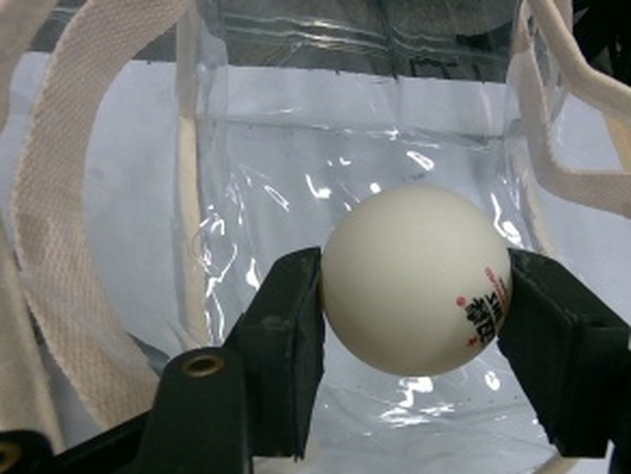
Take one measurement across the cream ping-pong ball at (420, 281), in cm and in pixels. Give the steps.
Actual span ≈ 3.5 cm
Edges: (321, 281), (509, 281)
Span in the image = 509 - 321 = 188 px
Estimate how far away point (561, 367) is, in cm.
7.4
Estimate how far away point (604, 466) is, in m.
0.295
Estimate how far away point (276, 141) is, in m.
0.311
